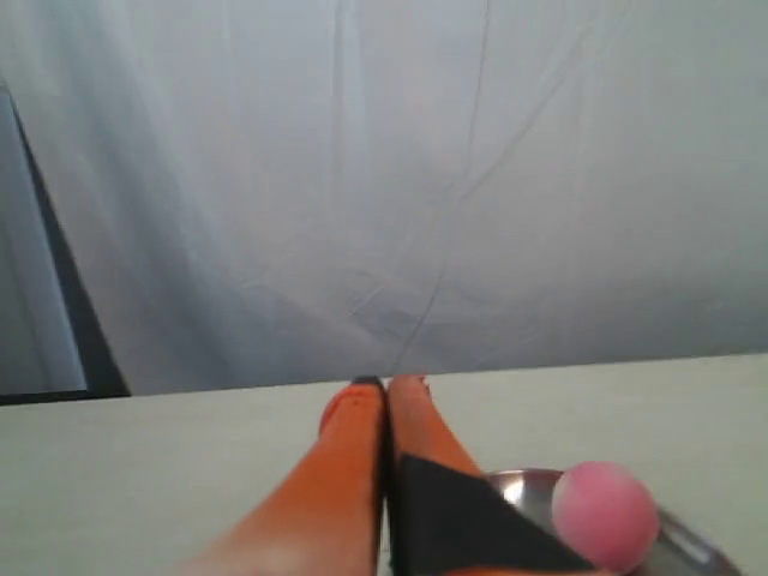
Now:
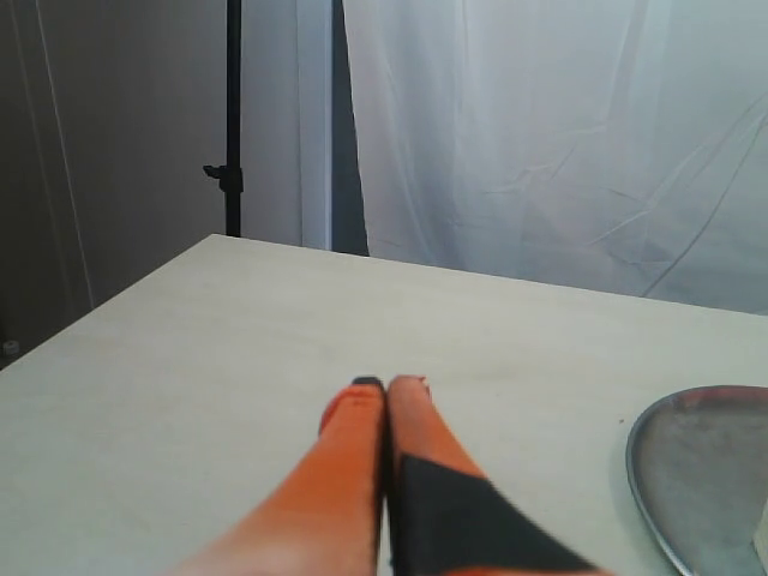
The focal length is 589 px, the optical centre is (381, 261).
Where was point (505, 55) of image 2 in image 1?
[220, 158]
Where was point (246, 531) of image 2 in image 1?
on the gripper
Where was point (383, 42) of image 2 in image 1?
[79, 151]
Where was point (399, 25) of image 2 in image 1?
[94, 133]
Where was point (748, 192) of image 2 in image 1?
[464, 255]
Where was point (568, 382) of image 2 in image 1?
hidden
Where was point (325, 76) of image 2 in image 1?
[23, 177]
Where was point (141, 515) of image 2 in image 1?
out of view
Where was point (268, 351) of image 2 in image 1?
out of view
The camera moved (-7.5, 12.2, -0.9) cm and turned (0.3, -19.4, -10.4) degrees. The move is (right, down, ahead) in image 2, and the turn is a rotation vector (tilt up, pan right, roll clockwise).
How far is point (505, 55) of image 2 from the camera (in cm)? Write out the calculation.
In image 1: (220, 158)
Lens distortion: small
Without the rotation = (220, 158) rotated by (-0.3, 19.4, 10.4) degrees = (443, 155)
Parallax in y = 155 - 55 = 100 px
Pixels from centre = 155 - 261 = -106 px
Depth = (focal length × move down - pixels from centre × move ahead) / parallax = (589 × 12.2 - (-106) × (-0.9)) / 100 = (7185.8 - 95.4) / 100 = 7090.4 / 100 = 70.9 cm
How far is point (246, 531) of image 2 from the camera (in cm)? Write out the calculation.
In image 1: it moves with the camera, so can't triangulate
Depth by eye ≈ 6.6 cm
